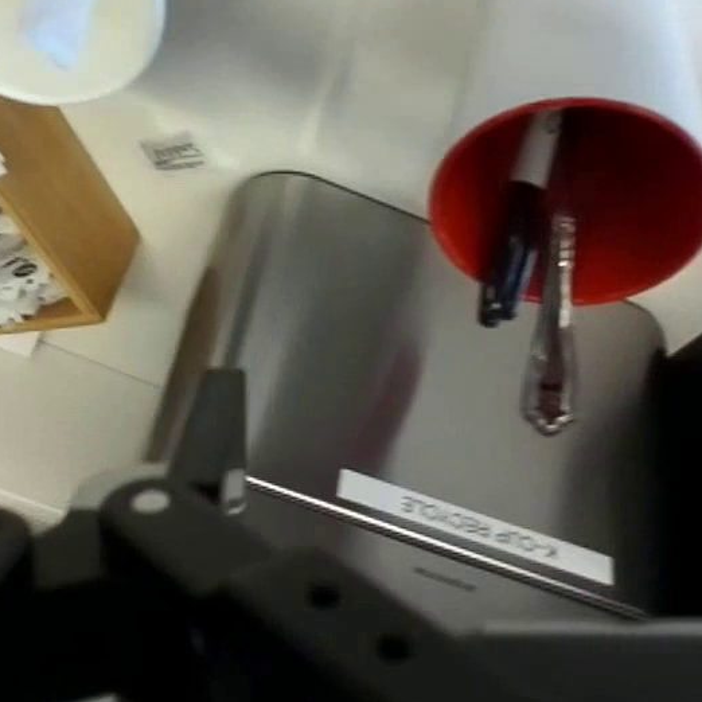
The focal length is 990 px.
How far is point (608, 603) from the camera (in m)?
0.390
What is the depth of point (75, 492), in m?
0.578
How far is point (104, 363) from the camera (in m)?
0.626
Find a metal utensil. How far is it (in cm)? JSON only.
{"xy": [550, 374], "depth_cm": 33.1}
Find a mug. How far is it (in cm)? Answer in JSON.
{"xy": [580, 54], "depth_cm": 29.6}
